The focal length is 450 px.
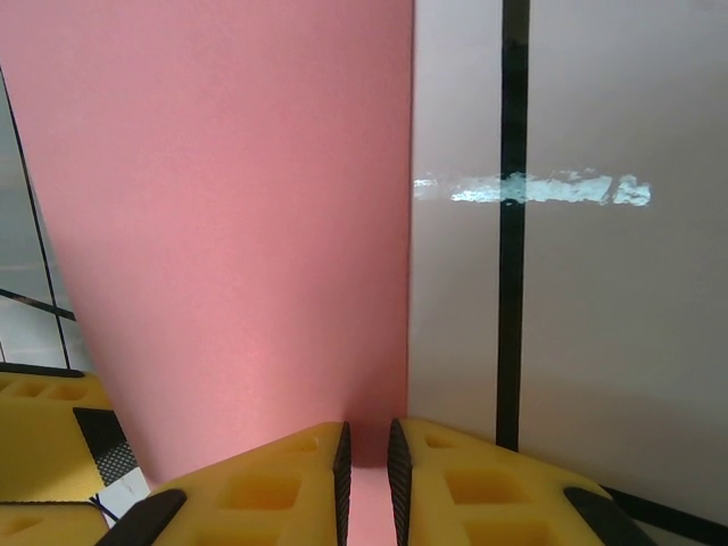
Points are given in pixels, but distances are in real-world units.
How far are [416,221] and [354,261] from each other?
1.6 cm

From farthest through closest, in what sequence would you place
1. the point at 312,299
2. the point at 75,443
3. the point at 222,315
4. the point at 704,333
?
the point at 75,443 → the point at 222,315 → the point at 312,299 → the point at 704,333

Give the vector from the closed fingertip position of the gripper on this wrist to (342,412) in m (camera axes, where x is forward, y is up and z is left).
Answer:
(0.008, 0.004, 0.007)

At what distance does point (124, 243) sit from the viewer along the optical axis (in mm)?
143

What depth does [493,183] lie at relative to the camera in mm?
71

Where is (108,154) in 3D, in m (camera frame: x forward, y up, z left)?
(0.137, 0.038, 0.079)

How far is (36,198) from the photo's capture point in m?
0.18

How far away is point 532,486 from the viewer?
0.07m

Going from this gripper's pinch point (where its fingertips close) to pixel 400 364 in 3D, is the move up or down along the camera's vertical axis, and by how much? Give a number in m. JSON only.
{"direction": "up", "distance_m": 0.017}

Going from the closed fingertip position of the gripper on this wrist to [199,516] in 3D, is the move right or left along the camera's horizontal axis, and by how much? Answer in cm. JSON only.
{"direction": "left", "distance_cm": 2.3}

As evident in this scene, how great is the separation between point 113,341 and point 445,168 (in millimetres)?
139

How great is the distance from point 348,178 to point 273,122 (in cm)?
2.2

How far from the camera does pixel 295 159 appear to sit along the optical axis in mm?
92

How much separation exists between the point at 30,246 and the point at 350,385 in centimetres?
18.0

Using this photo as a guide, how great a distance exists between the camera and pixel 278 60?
89 mm

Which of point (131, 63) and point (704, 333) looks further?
point (131, 63)

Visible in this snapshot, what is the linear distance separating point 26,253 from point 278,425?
165mm

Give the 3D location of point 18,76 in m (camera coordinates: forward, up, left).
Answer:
(0.162, 0.073, 0.125)

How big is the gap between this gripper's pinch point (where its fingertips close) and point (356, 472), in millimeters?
14

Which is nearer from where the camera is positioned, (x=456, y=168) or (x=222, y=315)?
(x=456, y=168)

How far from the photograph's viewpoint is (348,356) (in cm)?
9.6

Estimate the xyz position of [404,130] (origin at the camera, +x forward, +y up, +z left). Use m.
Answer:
(0.078, 0.026, -0.007)

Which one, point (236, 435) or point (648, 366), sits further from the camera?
point (236, 435)

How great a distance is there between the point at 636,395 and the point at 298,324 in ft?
0.22

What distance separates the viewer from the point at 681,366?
61mm

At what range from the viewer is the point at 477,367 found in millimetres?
80

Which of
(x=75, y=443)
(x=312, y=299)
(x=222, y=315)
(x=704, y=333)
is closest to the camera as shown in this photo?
(x=704, y=333)
